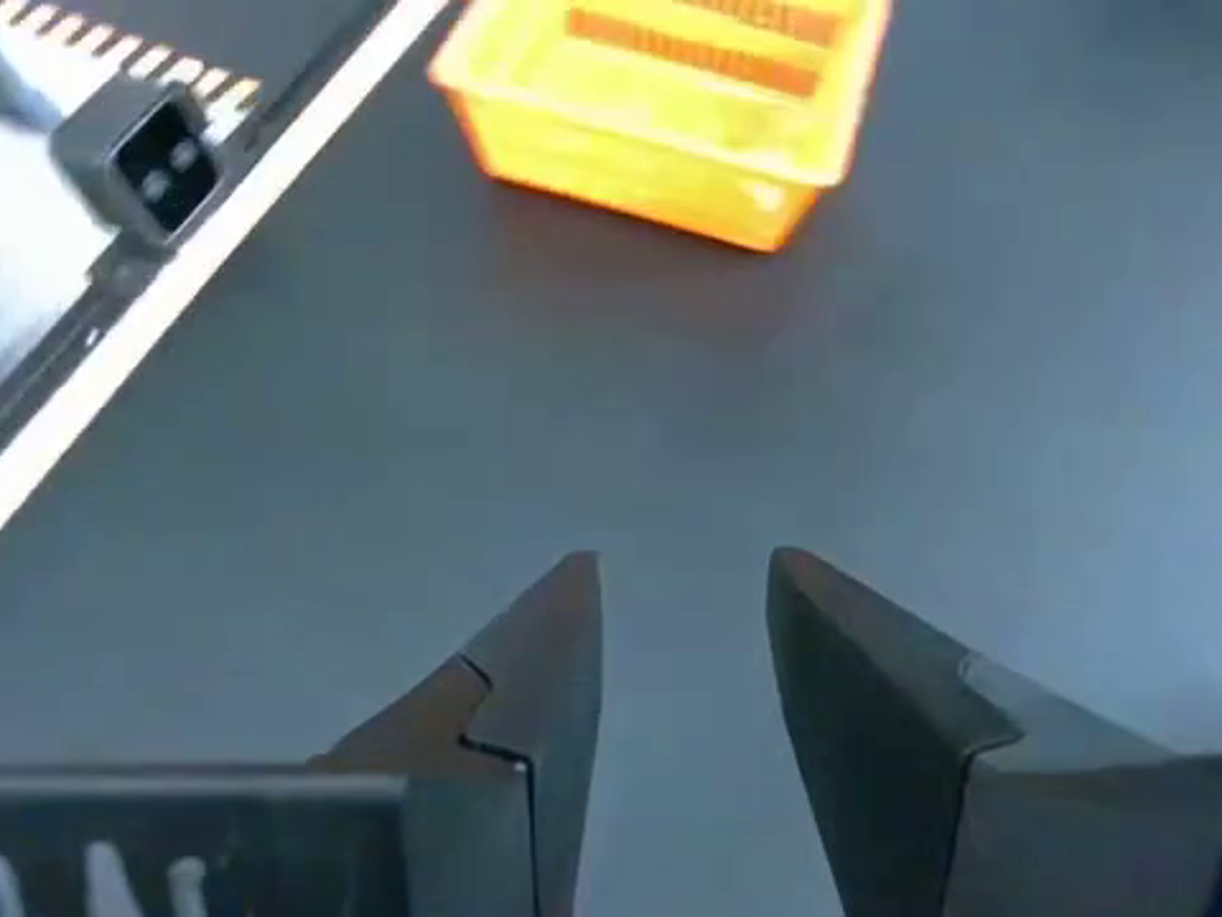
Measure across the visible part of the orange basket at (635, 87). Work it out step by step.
Real span ~ 15.1 cm
Edge pixels: (462, 126), (856, 126)
Span in the image = 856 - 462 = 394 px
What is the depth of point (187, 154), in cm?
31.5
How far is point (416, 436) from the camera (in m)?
0.298
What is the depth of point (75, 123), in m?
0.285
